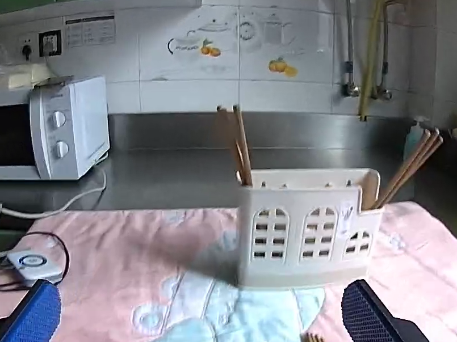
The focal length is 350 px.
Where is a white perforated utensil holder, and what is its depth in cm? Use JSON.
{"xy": [306, 232], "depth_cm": 41.2}
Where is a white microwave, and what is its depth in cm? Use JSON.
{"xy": [47, 132], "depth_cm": 80.0}
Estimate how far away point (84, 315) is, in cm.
38.8
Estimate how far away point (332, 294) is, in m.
0.422
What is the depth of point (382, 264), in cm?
47.6
